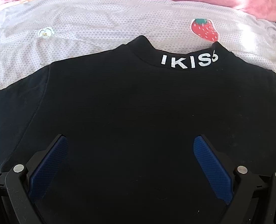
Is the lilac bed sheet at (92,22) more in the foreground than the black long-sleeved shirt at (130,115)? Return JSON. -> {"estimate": false}
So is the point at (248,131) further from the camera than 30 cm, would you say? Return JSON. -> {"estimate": false}
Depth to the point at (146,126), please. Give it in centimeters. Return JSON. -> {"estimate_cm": 15.2}
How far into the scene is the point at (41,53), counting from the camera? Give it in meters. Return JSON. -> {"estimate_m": 0.203}
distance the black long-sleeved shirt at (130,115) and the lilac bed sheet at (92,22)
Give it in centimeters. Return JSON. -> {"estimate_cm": 20.5}
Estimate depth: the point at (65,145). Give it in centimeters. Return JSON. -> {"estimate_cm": 10.6}
